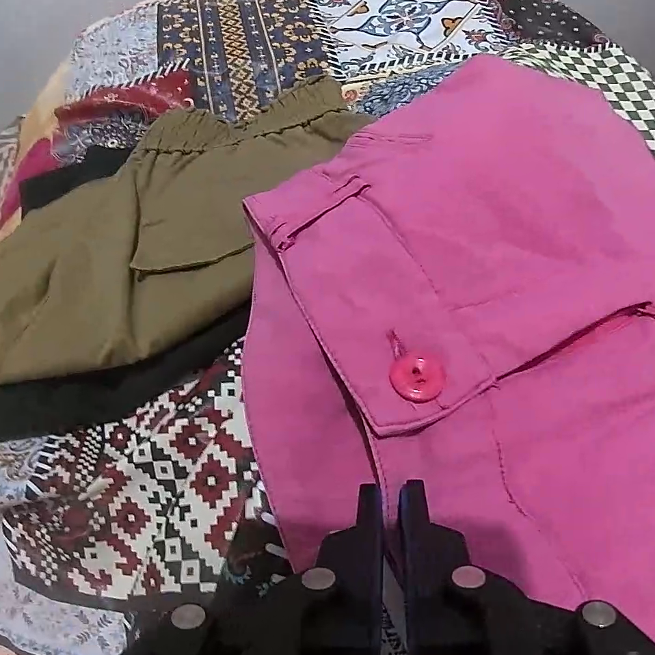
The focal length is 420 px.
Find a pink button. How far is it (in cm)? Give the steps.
Location: (418, 378)
Edges: (390, 378), (445, 378)
Apparent size = 445 - 390 = 55 px
Actual size ≈ 1.7 cm
Depth = focal length · actual size / apparent size = 420 · 1.7 / 55 = 13.0 cm
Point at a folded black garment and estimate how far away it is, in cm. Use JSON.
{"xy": [66, 395], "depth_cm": 19.0}
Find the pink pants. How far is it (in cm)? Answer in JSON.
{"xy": [524, 279], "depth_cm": 15.1}
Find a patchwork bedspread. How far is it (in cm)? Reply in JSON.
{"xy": [141, 498], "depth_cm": 17.8}
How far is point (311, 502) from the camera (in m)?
0.119
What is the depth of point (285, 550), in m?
0.114
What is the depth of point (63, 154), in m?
0.255
